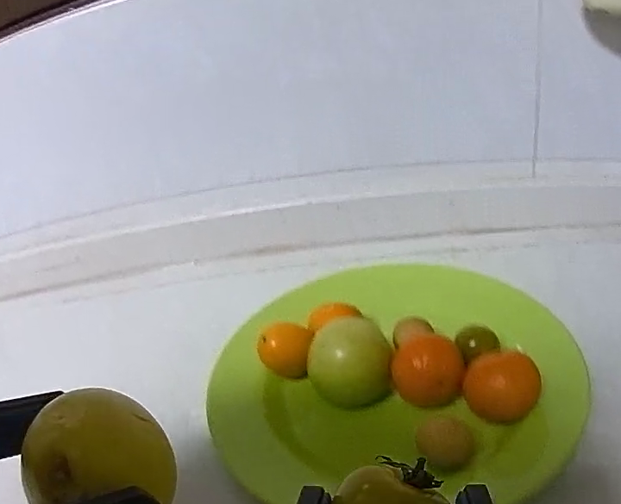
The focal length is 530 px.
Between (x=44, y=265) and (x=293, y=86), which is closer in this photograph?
(x=293, y=86)

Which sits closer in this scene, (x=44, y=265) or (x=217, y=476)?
(x=217, y=476)

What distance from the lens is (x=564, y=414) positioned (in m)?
0.24

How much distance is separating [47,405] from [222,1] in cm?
34.6

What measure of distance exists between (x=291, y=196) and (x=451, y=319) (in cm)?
18.7

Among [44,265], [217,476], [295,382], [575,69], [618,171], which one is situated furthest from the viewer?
[44,265]

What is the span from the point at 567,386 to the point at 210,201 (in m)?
0.33

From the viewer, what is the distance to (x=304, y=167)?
0.45 meters

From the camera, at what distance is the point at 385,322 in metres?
0.35

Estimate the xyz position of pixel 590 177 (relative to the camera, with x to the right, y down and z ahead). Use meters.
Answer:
(0.252, -0.079, 0.439)

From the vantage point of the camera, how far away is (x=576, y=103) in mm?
411

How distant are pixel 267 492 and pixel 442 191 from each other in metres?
0.30

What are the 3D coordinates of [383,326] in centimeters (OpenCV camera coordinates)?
(4.8, 4.9, 34.9)

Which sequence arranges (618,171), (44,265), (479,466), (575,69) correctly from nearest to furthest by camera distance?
(479,466)
(575,69)
(618,171)
(44,265)

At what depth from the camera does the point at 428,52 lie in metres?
0.40

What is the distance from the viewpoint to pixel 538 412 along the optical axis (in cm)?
25.2

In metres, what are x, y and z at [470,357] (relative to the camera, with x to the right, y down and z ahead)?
(0.090, 0.059, 0.287)

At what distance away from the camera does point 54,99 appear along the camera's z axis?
0.42 m

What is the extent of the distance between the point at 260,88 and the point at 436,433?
0.30m

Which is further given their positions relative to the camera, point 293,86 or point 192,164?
point 192,164

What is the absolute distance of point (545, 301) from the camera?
360 millimetres

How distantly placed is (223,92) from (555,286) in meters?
0.30

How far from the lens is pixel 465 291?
354mm
